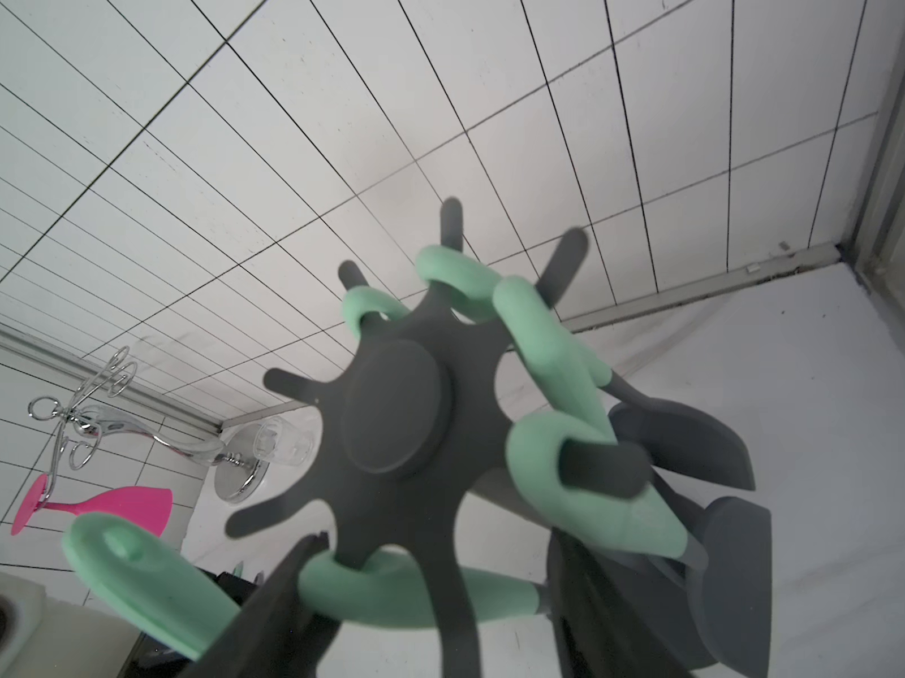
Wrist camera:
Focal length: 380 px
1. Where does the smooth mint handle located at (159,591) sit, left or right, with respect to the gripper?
left
